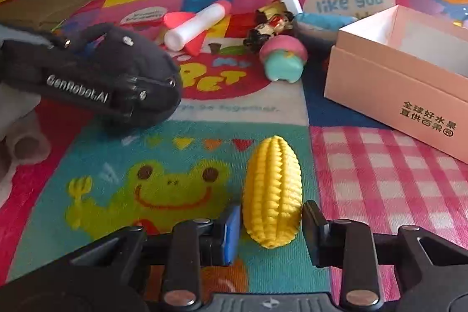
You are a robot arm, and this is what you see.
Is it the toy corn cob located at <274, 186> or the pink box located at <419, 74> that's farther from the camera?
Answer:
the pink box
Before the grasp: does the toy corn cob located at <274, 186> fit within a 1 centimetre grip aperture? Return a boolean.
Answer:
false
